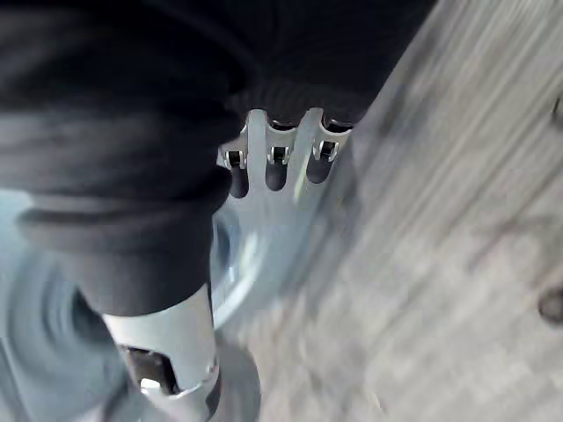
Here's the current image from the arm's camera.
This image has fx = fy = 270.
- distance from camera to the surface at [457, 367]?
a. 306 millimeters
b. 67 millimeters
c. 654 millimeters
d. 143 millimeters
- c
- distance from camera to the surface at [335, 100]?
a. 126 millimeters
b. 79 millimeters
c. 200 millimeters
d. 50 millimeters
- b
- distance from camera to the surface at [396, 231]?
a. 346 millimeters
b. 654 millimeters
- b
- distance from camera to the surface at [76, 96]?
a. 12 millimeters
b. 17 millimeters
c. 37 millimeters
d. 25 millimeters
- c
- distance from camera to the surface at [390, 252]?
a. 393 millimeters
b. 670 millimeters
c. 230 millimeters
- b
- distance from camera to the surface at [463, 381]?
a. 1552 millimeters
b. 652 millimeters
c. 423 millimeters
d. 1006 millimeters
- b
